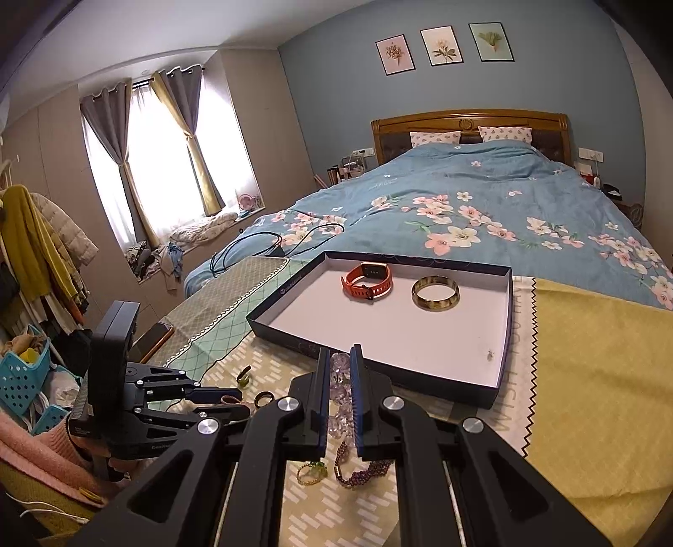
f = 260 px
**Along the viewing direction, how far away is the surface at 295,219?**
about 112.8 cm

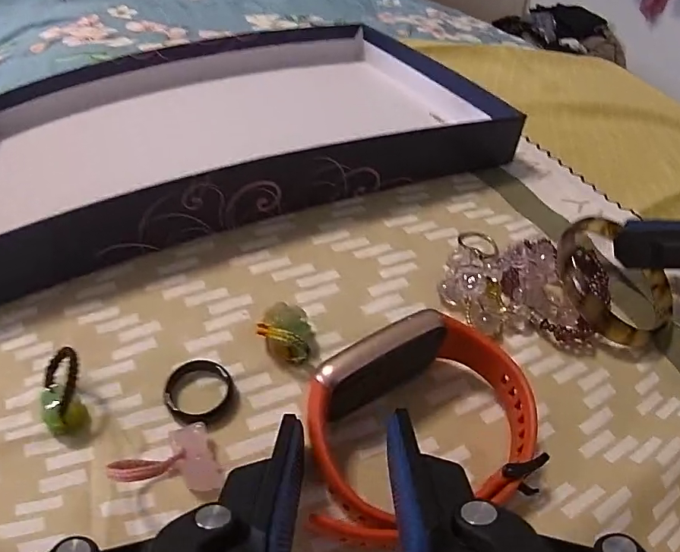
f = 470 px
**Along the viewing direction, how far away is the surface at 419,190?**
about 22.7 cm

